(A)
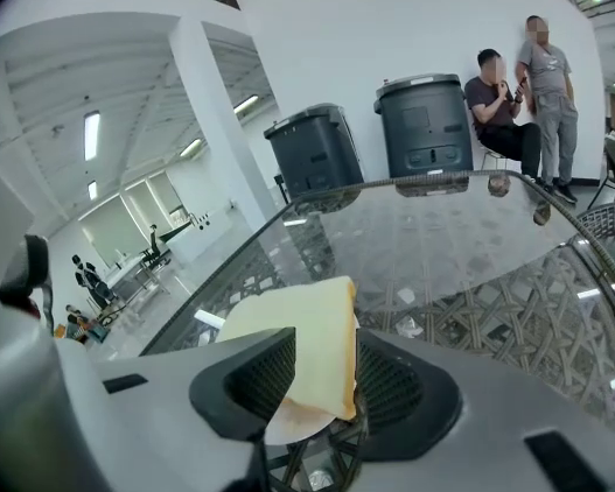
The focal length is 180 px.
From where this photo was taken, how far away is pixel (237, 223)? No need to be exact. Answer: Looks like 4.6 metres.
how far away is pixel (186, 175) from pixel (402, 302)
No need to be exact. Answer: That's roughly 6.6 metres.
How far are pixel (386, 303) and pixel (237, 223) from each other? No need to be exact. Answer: Approximately 4.9 metres.
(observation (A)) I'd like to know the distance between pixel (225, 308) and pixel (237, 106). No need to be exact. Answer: It's about 4.7 metres.
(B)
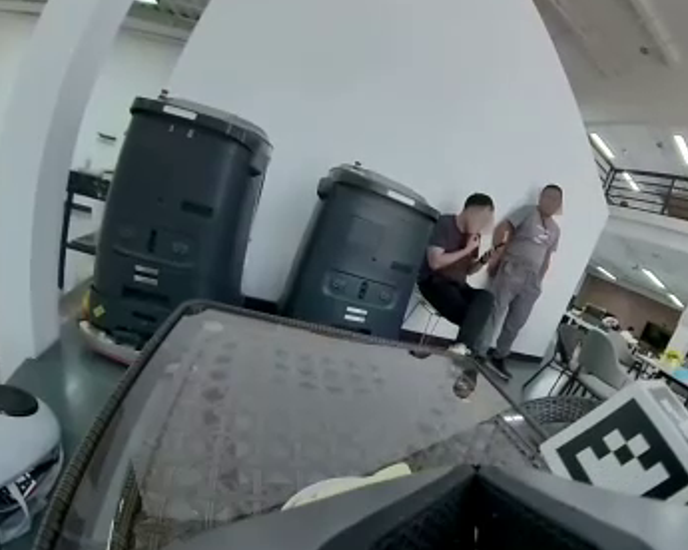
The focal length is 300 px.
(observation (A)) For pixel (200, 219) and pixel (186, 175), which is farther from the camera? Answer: Pixel (186, 175) is further.
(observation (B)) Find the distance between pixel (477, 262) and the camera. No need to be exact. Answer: Roughly 2.1 metres from the viewpoint.
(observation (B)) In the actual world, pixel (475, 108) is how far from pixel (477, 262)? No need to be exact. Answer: I'd say 1.2 metres.
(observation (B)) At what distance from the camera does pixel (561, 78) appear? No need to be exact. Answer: It's roughly 2.0 metres from the lens.
